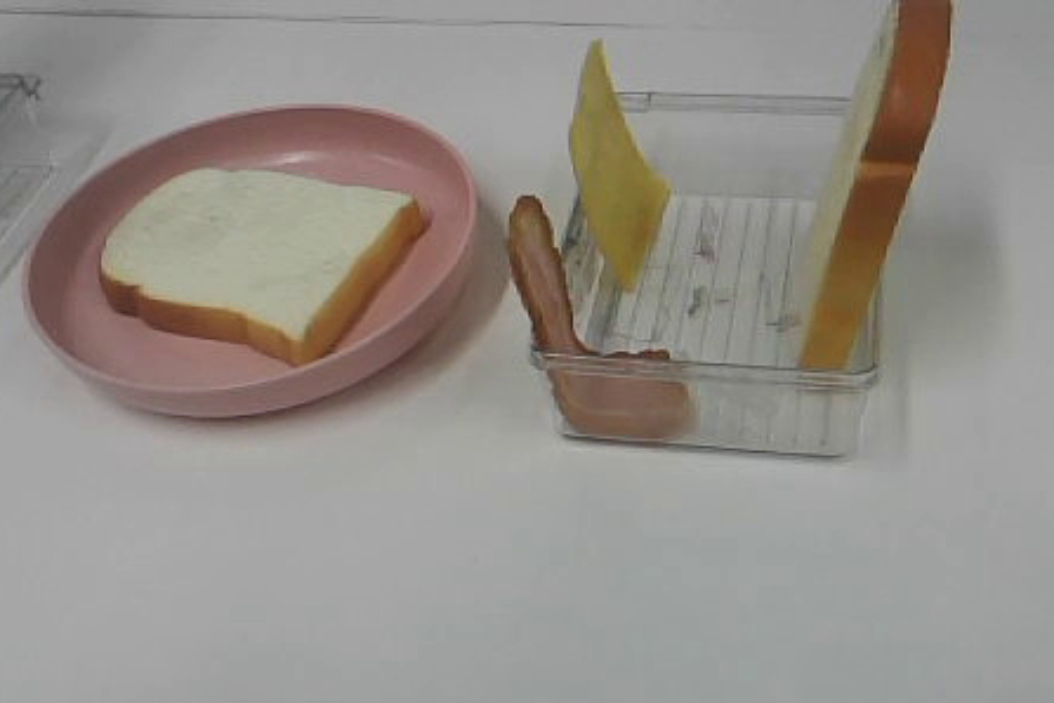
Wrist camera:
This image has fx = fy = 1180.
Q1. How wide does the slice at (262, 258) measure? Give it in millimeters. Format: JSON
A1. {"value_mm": 128}

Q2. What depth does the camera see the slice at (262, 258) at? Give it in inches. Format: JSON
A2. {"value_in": 20.9}

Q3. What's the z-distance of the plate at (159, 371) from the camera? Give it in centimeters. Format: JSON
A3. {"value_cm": 51.6}

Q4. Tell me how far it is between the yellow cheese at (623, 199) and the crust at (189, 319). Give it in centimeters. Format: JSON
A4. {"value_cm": 20.1}

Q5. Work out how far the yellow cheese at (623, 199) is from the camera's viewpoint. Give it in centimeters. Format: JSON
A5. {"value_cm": 54.1}

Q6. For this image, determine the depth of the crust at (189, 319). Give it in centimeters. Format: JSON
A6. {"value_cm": 52.1}

